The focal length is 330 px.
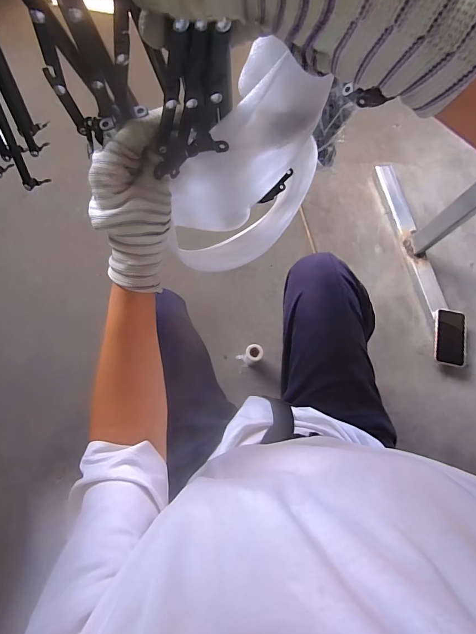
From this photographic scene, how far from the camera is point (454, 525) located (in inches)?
7.64

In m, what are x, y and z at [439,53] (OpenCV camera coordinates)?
(0.066, -0.088, 0.111)

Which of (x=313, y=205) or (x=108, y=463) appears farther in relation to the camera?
(x=313, y=205)

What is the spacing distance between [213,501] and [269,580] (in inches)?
2.70

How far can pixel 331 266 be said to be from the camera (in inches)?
21.33

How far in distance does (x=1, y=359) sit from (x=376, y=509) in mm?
994

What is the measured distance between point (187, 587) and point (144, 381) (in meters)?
0.167

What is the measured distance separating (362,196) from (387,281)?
303 mm

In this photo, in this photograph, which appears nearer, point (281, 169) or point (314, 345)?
point (281, 169)

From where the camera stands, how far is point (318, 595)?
176mm

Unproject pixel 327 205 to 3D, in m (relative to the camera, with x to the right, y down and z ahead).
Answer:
(0.280, -0.358, 1.060)

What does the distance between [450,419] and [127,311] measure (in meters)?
0.925

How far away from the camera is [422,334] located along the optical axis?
37.28 inches

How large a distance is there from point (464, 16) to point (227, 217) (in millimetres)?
280

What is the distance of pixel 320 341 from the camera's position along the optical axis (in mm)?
532

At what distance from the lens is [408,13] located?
104 millimetres

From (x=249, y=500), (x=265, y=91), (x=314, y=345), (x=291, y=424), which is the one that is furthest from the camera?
(x=314, y=345)

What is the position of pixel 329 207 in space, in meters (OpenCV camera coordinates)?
(0.286, -0.349, 1.056)

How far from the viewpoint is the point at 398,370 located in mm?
891

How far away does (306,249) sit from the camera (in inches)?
39.53

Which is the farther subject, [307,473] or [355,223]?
[355,223]

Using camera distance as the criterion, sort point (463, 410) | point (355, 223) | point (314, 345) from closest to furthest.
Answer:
point (314, 345) → point (463, 410) → point (355, 223)

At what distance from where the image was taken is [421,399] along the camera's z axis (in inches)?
35.45
